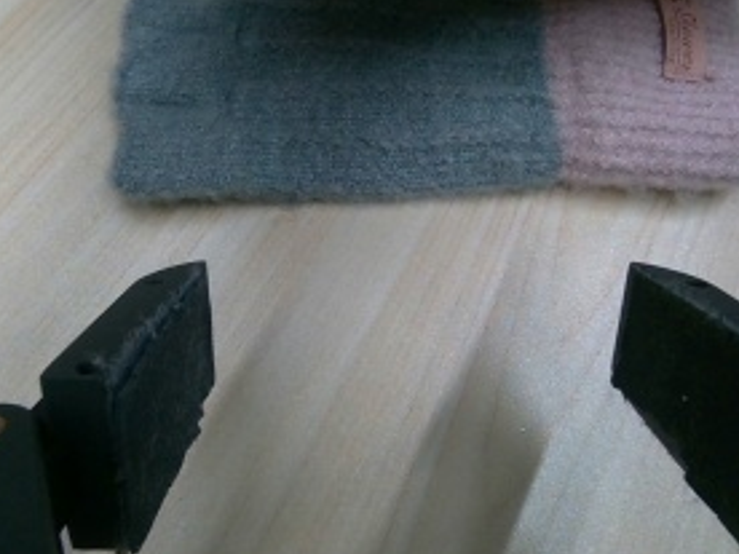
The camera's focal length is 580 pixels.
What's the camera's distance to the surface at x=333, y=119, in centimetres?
13.9 centimetres

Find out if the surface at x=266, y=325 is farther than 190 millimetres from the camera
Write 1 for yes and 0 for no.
0

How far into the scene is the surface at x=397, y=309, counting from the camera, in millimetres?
127 millimetres

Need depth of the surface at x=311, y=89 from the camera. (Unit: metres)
0.141 metres

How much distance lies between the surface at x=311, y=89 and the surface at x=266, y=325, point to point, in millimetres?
59 millimetres

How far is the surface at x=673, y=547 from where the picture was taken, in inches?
4.6 inches

